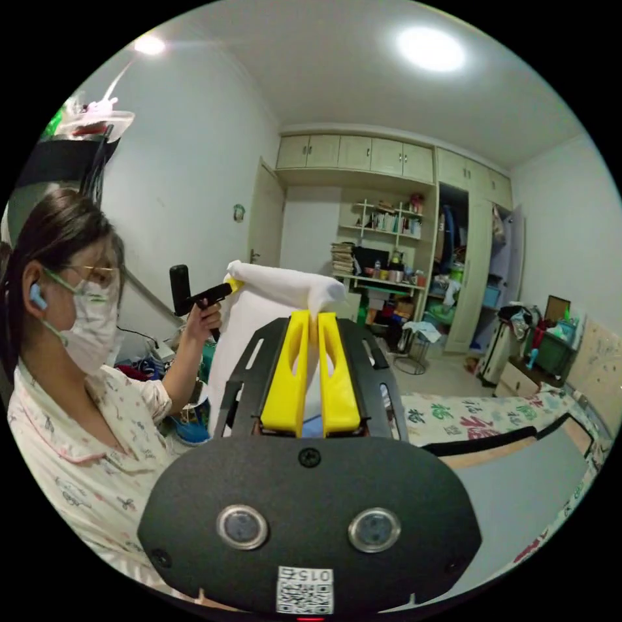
Q1. In this image, is the spot at (400, 364) over 20 ft away from the camera? Return a boolean.
A1. False

Q2. In this image, is the spot at (454, 179) over 3 ft away from the camera? Return a boolean.
A2. True

Q3. In this image, is the spot at (397, 347) over 14 ft away from the camera? Return a boolean.
A3. False

Q4. In this image, is the spot at (467, 255) over 4.4 ft away from the camera? Return a boolean.
A4. True

Q5. In this image, is the spot at (398, 316) over 5.5 ft away from the camera? Return a boolean.
A5. True

Q6. In this image, is the spot at (449, 347) over 5 ft away from the camera? Return a boolean.
A6. True

